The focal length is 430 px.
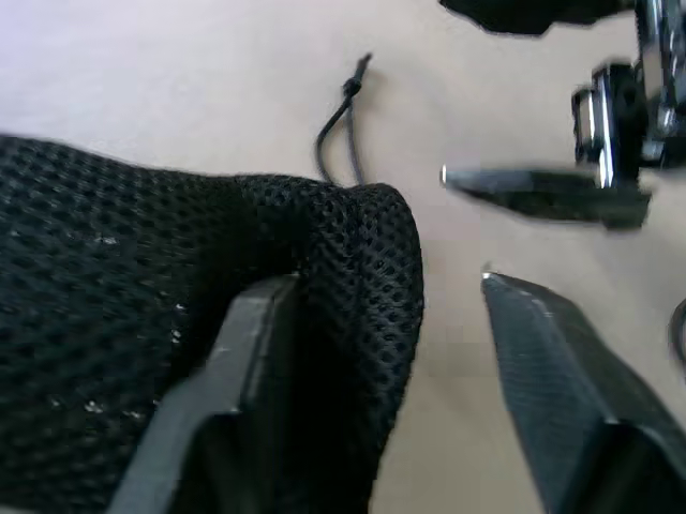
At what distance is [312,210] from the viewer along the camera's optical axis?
0.107 meters

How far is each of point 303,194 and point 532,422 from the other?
0.237ft

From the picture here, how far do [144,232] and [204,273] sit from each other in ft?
0.042

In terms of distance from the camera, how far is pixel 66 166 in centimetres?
9.0

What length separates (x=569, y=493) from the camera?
6.1 centimetres

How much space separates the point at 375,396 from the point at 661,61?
13.9 cm

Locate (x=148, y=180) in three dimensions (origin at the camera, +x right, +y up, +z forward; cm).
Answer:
(-3.9, 1.6, 8.5)

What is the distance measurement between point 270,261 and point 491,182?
0.089 m

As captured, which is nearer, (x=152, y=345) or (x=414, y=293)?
(x=152, y=345)

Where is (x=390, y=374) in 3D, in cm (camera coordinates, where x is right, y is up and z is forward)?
(0.9, -2.3, 8.5)

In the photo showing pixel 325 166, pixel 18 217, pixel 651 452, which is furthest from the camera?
pixel 325 166

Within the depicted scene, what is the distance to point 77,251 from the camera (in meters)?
0.078

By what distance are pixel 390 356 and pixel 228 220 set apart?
44 millimetres

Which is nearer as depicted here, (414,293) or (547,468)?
(547,468)

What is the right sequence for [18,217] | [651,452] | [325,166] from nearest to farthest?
[651,452]
[18,217]
[325,166]

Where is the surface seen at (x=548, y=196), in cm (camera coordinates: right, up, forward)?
(7.0, 2.1, 14.7)

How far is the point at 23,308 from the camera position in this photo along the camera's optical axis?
0.241ft

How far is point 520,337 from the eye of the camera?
0.079 meters

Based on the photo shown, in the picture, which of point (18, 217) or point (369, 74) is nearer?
point (18, 217)

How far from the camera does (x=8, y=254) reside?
0.254 feet

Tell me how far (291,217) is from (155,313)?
0.143 feet

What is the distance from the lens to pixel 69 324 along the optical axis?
2.86 inches

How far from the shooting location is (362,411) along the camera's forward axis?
0.277 ft
